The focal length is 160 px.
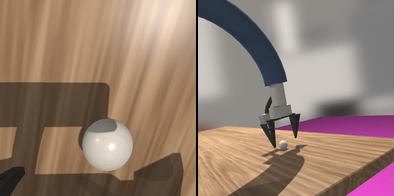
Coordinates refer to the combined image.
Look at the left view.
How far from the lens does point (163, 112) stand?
90 mm

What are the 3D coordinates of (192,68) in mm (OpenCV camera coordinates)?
(53, -16, 83)

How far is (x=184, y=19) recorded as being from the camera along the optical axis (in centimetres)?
7.7

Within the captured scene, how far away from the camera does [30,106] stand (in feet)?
0.311

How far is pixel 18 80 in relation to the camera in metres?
0.092

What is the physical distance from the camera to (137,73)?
0.281ft

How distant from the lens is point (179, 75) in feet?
0.275

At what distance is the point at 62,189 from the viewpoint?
0.355ft

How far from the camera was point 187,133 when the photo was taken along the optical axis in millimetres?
92
